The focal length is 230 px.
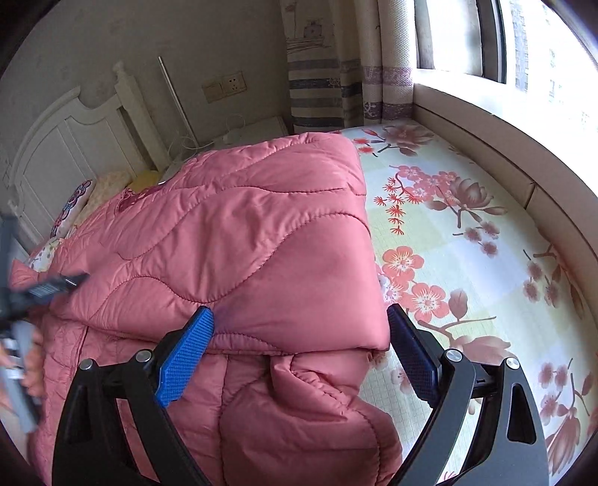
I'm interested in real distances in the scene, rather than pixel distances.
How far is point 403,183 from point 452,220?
2.45 inches

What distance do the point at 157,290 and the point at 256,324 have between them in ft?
0.244

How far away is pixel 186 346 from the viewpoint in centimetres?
8.0

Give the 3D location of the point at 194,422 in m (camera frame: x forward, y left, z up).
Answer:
(0.083, 0.054, -0.089)

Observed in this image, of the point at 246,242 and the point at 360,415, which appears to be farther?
the point at 246,242

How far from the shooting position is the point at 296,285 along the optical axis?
0.344 feet

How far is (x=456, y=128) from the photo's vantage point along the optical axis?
213mm

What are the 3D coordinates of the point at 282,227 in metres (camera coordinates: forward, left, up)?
(0.126, 0.009, 0.011)

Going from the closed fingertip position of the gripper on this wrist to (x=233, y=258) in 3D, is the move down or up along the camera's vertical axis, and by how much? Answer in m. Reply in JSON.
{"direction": "up", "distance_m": 0.030}

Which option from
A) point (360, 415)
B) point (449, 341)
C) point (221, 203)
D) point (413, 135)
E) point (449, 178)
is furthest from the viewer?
point (413, 135)

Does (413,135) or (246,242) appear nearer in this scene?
(246,242)

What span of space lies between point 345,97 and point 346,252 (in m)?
0.484

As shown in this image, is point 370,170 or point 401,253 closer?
point 401,253

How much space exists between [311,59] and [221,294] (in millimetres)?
669

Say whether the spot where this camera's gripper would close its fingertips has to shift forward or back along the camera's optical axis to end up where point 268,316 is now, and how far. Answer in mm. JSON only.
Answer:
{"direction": "back", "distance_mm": 31}

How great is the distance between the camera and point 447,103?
207 millimetres

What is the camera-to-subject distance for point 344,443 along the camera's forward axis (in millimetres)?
66

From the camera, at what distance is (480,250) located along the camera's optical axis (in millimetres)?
135

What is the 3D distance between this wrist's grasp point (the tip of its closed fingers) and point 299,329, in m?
0.036

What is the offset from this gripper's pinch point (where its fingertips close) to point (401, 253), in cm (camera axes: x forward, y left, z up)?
(2.3, -7.1, 3.2)

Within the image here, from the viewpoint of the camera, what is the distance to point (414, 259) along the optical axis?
147 millimetres

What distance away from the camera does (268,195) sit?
14.4cm

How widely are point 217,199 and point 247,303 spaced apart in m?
0.087

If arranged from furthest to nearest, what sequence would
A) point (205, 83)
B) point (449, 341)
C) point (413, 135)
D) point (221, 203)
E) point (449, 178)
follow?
1. point (205, 83)
2. point (413, 135)
3. point (449, 178)
4. point (221, 203)
5. point (449, 341)

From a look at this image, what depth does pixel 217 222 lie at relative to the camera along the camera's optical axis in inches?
5.61

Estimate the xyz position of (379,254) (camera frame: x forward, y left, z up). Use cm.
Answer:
(15.7, -5.7, -0.5)

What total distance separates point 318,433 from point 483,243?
17.1cm
